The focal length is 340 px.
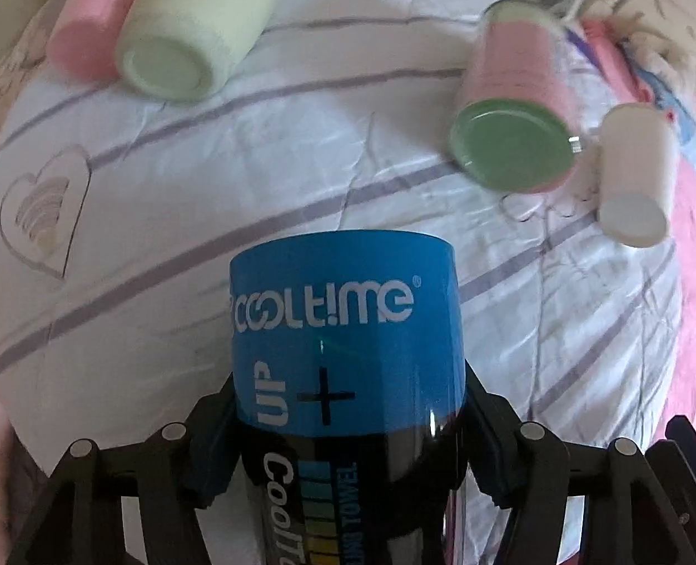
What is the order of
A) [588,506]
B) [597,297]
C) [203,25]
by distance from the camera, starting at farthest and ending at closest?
[597,297] → [203,25] → [588,506]

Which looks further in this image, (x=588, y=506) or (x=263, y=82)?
(x=263, y=82)

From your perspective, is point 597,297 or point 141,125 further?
point 597,297

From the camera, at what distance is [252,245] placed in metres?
0.132

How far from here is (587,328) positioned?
157 mm

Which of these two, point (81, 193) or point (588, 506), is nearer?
point (588, 506)

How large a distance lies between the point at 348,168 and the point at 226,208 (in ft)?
0.188

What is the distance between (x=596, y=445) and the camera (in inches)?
5.49

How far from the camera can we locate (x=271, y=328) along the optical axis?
0.078 meters

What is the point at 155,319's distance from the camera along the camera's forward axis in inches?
4.58

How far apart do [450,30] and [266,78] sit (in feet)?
0.519

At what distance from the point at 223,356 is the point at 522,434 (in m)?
0.102

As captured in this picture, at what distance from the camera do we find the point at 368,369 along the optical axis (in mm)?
72

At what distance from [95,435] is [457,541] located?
134 mm

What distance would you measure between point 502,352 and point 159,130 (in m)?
0.193

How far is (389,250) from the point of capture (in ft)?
0.260

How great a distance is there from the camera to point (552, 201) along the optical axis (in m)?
0.175

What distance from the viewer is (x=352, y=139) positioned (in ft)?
0.510

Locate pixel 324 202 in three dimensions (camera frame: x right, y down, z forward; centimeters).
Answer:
(-1.0, -3.4, 14.4)

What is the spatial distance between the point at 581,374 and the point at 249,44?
0.793 feet

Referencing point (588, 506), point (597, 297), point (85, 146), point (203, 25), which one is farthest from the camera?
point (597, 297)

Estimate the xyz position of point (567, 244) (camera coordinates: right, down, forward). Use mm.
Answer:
(128, -22, 169)

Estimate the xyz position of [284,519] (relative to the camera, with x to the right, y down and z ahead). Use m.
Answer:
(-0.015, 0.057, 0.067)
